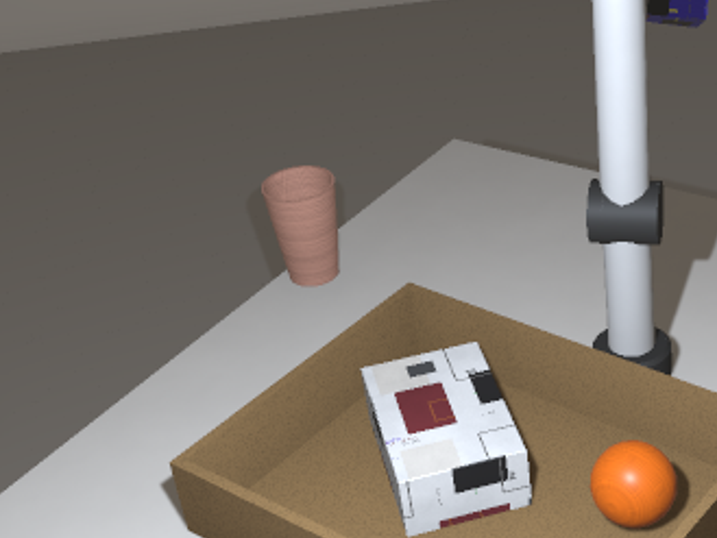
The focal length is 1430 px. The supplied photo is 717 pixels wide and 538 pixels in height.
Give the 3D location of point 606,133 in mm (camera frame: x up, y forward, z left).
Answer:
(113, 1180, -205)

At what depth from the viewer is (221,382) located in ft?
4.62

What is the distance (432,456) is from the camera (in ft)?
3.84

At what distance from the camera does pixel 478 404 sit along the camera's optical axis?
1219 millimetres

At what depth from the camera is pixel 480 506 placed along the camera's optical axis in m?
1.18

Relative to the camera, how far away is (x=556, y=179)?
1647mm

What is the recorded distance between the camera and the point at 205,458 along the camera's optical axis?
1.21 meters

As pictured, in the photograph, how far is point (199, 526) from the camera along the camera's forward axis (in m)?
1.22

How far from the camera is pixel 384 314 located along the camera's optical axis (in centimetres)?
134.1

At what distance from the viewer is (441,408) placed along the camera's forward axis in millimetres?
1222

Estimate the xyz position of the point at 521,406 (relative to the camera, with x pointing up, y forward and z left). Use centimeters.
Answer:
(-12.5, 130.3, -14.8)
